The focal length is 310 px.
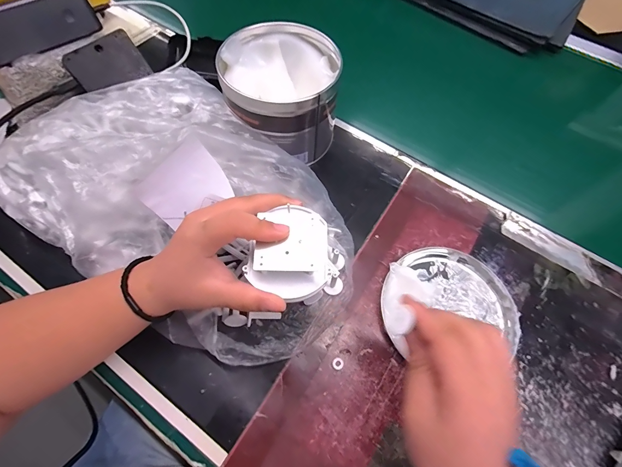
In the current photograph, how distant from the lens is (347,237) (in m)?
0.315

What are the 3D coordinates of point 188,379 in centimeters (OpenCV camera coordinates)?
(-10.8, 12.8, 26.9)

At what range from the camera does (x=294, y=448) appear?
0.251 meters

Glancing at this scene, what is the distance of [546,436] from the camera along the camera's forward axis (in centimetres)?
26.3

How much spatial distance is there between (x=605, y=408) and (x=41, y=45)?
2.307ft

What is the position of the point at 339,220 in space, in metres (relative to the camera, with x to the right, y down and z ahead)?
(0.029, -0.013, 0.315)

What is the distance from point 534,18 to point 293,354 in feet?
2.225

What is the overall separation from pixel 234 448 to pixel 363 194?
278 mm

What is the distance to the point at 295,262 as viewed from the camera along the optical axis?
208 millimetres

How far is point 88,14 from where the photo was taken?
381 millimetres

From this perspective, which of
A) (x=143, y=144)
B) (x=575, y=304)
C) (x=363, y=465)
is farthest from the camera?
(x=575, y=304)

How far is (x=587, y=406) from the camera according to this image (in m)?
0.273

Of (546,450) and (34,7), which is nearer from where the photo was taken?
(546,450)

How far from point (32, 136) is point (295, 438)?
1.204 feet

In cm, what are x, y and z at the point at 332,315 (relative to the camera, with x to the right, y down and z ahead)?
(2.1, 8.0, 30.0)

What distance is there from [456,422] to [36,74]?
52.5 cm

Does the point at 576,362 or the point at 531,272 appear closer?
the point at 576,362

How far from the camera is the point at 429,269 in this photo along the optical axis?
0.326 metres

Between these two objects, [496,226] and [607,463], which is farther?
[496,226]

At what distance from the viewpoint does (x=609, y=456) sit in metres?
0.255

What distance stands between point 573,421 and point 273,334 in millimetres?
273

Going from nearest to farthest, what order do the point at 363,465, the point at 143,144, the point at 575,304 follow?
the point at 363,465
the point at 143,144
the point at 575,304

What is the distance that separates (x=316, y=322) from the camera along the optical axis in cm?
29.6
